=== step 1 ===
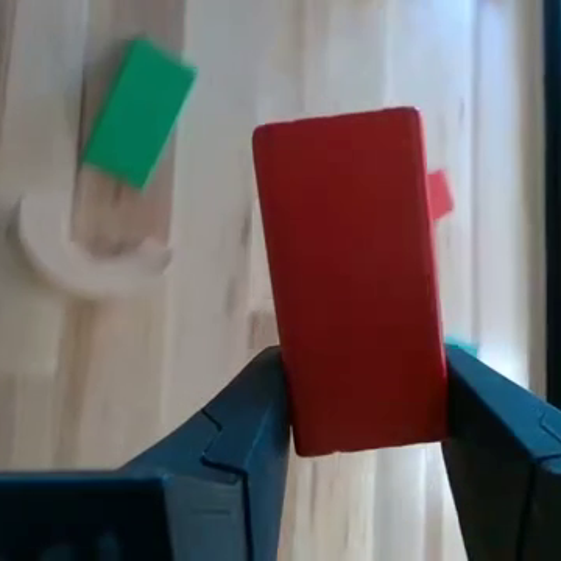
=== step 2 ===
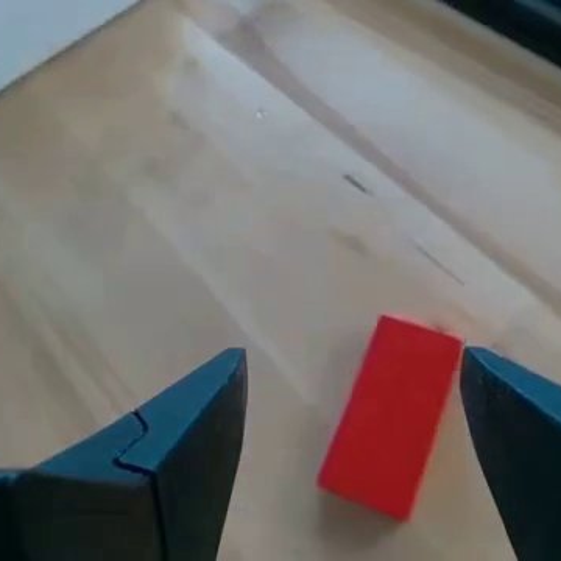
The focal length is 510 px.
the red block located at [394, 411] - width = 31 mm
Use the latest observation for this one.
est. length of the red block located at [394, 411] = 62 mm
